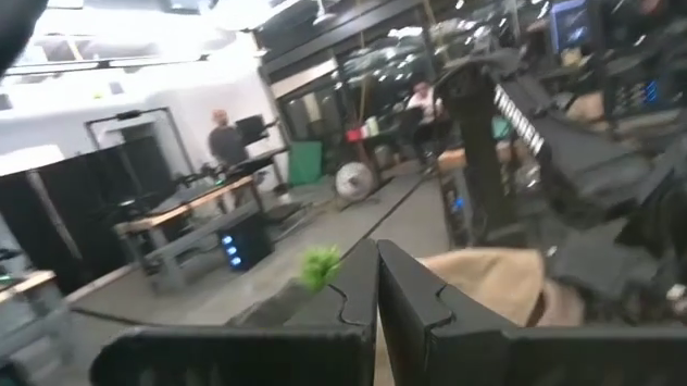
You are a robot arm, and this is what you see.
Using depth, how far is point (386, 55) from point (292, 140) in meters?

Roughly 1.82 metres.

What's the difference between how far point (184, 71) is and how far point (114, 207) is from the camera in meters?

Roughly 0.82 metres.

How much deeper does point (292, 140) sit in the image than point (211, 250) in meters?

Roughly 1.47 metres.

